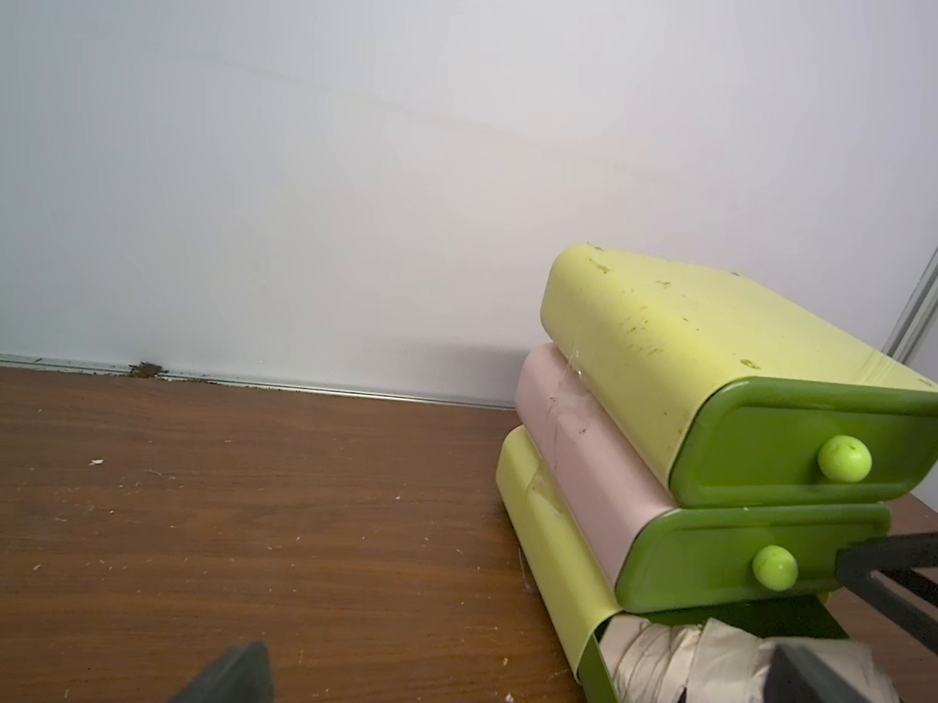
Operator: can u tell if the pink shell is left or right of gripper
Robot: Right for the pink shell.
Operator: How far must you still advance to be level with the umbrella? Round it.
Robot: 12 cm along the approach axis.
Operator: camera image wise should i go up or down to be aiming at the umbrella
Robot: Down, toward the umbrella.
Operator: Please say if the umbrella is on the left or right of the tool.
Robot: Pretty sure it's right.
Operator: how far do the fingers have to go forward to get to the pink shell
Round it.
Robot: 20 cm forward.
